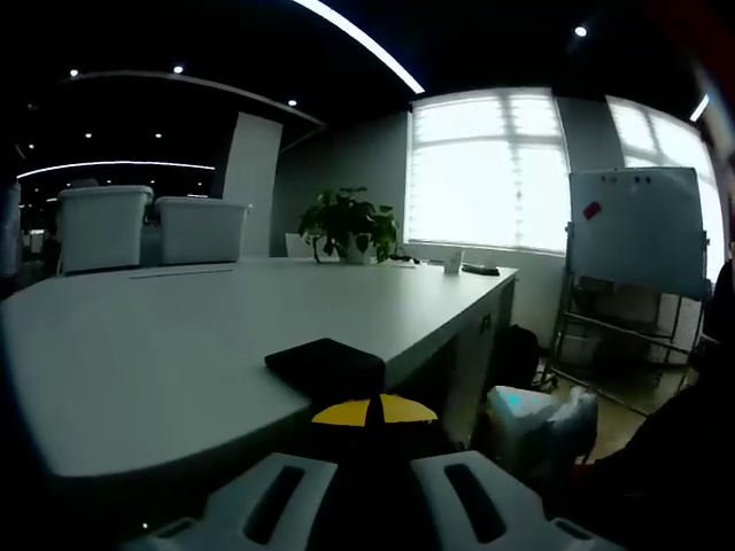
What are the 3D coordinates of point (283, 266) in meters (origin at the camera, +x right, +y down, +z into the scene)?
(-0.305, -0.029, 0.752)

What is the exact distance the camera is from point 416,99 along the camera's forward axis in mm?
2514

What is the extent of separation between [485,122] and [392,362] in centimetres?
285.5

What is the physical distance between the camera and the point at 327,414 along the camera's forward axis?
8.1cm

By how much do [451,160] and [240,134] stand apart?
293.8 centimetres

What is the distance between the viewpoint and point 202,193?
374.4 cm

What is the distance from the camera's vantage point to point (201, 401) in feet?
0.264

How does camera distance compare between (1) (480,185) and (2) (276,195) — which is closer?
(1) (480,185)

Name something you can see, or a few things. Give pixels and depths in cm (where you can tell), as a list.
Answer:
- potted plant (348, 224): 94.5 cm
- whiteboard (637, 230)
- desktop (172, 344)

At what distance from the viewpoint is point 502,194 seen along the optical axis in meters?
2.063

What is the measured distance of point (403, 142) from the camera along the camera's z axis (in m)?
2.713

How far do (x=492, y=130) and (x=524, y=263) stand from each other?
1.468 m

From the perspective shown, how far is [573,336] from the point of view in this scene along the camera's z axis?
4.709 feet

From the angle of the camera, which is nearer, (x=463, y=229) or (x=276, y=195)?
(x=463, y=229)

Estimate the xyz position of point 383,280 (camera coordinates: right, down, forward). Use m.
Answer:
(0.017, 0.012, 0.551)

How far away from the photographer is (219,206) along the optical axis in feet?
2.471

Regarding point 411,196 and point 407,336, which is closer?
point 407,336

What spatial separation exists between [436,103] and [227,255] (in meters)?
2.923
